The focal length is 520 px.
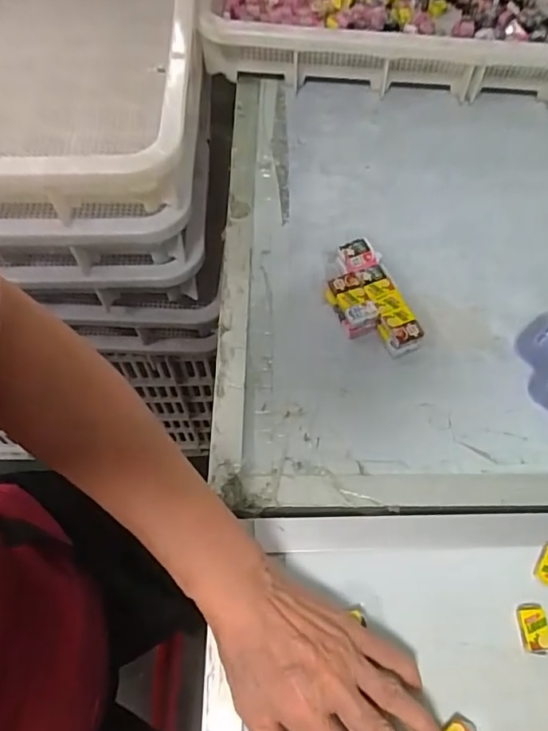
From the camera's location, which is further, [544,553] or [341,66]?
[341,66]

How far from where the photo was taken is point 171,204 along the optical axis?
526mm

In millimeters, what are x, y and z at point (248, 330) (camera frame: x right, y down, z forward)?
(-19, -25, 461)

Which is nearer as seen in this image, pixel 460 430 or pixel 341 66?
pixel 460 430

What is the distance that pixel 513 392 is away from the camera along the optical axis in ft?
1.383

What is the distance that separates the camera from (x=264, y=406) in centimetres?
41.9

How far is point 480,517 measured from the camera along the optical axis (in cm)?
36.2

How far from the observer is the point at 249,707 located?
10.99 inches

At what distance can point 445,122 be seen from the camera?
2.060 feet

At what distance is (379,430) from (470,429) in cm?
7.5

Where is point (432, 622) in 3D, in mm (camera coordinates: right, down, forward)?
(107, 174, 321)

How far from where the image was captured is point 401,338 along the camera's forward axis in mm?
431

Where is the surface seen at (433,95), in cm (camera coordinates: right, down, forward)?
(19.5, -31.5, 65.1)

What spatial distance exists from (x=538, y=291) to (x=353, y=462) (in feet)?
0.803

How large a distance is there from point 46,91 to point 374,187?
1.257 feet

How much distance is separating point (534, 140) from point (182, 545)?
59.7 centimetres

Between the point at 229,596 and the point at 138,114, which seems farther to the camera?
the point at 138,114

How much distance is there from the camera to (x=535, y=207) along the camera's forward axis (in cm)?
53.5

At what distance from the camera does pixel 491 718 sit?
29.0 cm

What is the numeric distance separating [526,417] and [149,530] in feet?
1.005

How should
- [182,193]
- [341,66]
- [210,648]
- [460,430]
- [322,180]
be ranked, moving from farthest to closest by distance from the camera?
[341,66]
[322,180]
[182,193]
[460,430]
[210,648]

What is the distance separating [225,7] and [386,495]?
0.643 metres

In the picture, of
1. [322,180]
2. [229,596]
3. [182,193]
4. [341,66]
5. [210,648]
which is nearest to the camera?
[229,596]
